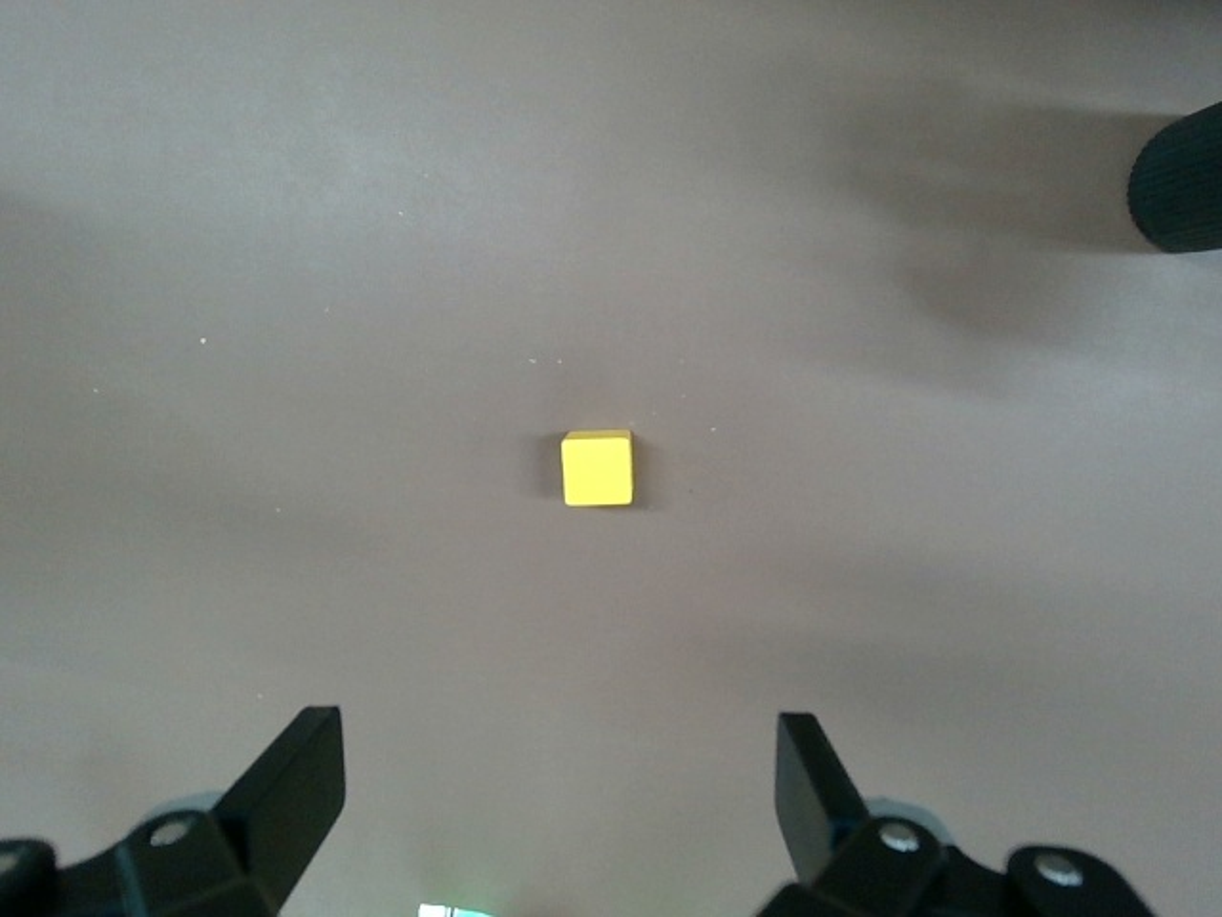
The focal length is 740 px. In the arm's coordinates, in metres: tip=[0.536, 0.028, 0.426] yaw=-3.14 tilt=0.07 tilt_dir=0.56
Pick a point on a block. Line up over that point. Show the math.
Block: pixel (594, 469)
Spot straight below the gripper: (624, 464)
Offset right in the picture ~ -0.022 m
Offset up in the picture ~ -0.004 m
Picture right, in the arm's axes = (cos(yaw), sin(yaw)) = (cos(-3.14), sin(-3.14)) = (-1.000, -0.002)
Picture up, in the arm's axes = (-sin(yaw), cos(yaw)) = (0.002, -1.000)
Move = offset right * picture right + offset up * picture up = -0.022 * (-1.000, -0.002) + (-0.004) * (0.002, -1.000) = (0.022, 0.004) m
New position = tip + move = (0.536, 0.028) + (0.022, 0.004) = (0.558, 0.032) m
Length of the move = sqrt(0.022**2 + 0.004**2) = 0.022 m
Already lined up (within 0.02 m)? 0.022 >= 0.02, so no
